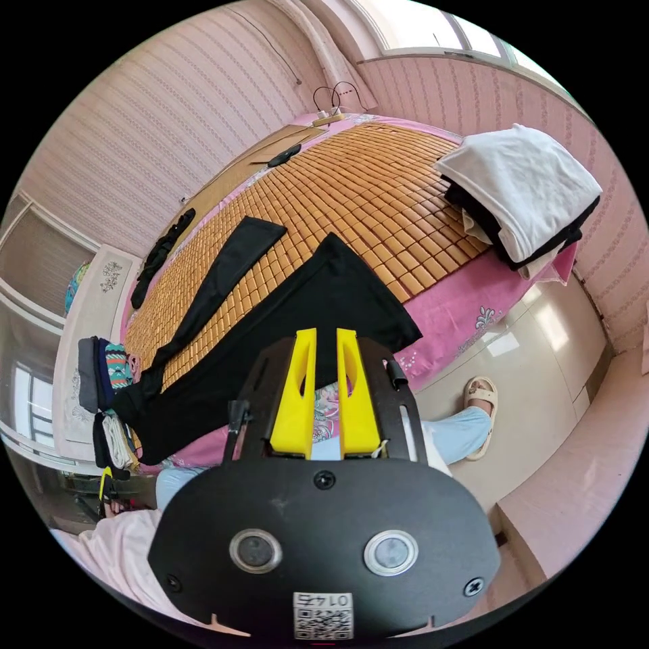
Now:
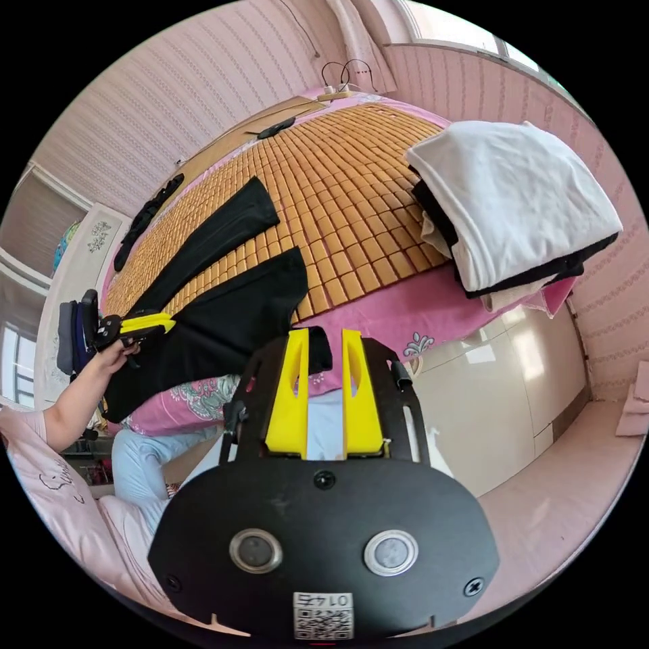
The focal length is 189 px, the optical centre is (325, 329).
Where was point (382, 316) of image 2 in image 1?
[456, 296]
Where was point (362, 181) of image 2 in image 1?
[397, 192]
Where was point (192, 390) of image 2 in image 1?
hidden
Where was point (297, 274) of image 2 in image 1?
[373, 274]
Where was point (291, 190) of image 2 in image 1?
[333, 206]
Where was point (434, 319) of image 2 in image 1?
[492, 293]
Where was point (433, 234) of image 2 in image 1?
[474, 227]
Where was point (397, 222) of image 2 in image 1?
[441, 223]
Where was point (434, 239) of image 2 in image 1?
[475, 232]
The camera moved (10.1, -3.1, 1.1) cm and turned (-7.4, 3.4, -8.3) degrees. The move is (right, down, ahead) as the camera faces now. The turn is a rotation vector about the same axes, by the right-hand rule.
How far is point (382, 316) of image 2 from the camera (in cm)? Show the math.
In image 1: (456, 296)
Lens distortion: too large to triangulate
Depth: about 20.4 cm
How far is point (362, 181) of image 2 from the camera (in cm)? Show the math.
In image 1: (397, 192)
Lens distortion: too large to triangulate
Depth: about 25.4 cm
